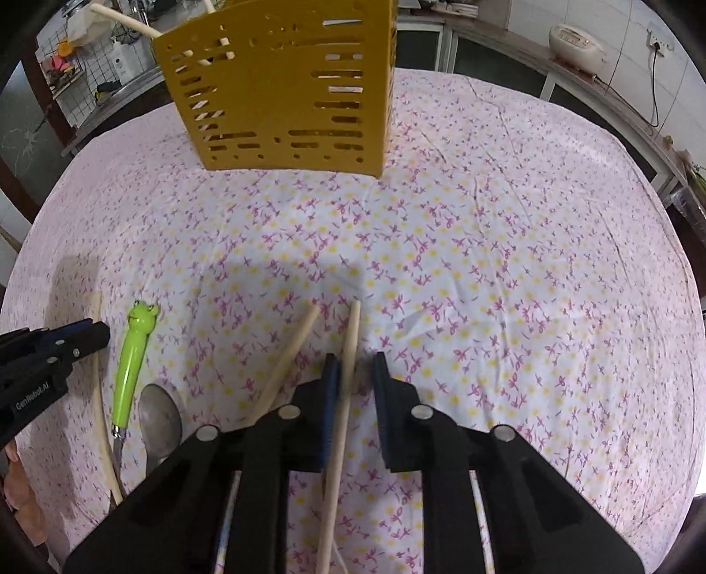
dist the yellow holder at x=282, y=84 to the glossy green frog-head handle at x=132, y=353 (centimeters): 18.1
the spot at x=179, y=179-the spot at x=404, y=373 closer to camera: spot at x=404, y=373
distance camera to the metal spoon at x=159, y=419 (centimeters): 10.1
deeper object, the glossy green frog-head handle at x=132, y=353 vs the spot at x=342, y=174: spot at x=342, y=174
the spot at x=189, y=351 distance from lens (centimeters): 12.6
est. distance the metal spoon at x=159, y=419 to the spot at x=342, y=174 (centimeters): 18.9
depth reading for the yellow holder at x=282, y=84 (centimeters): 12.1
